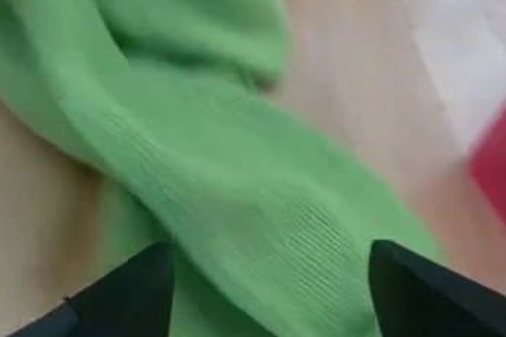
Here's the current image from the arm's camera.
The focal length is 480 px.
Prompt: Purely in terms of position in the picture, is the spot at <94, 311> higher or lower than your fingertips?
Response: lower

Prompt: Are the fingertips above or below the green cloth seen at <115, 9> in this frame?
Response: below

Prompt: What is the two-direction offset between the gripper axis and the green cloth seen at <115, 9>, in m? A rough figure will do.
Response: left 0.06 meters; up 0.05 meters

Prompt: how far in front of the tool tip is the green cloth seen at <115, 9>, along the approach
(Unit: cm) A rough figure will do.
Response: 12 centimeters

